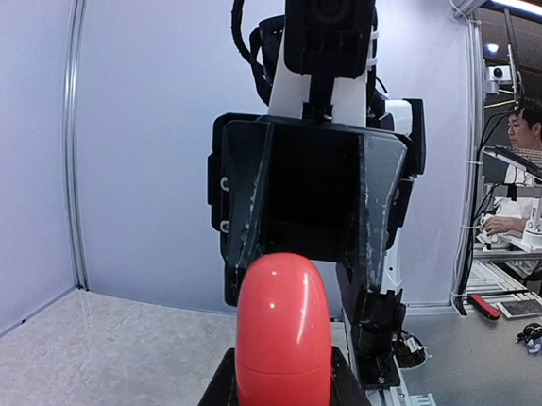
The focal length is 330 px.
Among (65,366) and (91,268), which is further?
(91,268)

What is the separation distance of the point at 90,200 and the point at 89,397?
0.552 m

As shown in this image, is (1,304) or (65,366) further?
(1,304)

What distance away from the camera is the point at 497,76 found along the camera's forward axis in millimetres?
620

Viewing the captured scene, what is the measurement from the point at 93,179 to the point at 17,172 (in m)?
0.222

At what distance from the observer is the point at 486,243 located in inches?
44.77

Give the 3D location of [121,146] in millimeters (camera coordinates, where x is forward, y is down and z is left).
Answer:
(782, -141, 380)

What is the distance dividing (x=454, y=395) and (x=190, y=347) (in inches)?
19.11

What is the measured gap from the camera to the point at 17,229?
0.626 m

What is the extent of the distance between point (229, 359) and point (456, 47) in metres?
0.818

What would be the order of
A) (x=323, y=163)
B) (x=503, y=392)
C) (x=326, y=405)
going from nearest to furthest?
(x=326, y=405), (x=323, y=163), (x=503, y=392)

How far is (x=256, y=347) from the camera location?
0.061 metres

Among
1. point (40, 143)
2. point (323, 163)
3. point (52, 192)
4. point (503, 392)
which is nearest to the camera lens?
point (323, 163)

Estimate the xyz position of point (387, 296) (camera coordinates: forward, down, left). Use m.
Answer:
(0.493, 0.148, -0.184)

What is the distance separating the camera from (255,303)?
0.066 metres

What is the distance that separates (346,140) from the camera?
0.481 feet

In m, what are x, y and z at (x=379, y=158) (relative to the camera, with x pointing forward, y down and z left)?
(0.127, -0.018, -0.043)

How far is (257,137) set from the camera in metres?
0.138

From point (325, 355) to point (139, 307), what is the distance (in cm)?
78.0

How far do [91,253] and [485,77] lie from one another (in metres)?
1.127

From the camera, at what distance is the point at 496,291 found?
781mm

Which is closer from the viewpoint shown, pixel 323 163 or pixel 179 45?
pixel 323 163

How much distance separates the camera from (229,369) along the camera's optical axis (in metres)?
0.079
